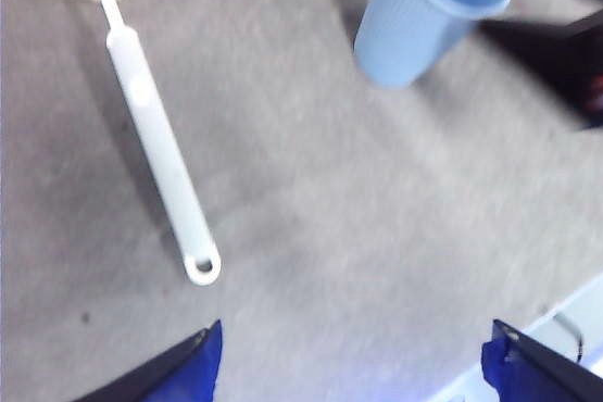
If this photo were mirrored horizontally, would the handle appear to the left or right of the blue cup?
right
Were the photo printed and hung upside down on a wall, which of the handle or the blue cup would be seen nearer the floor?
the blue cup
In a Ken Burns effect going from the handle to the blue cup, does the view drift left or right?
right
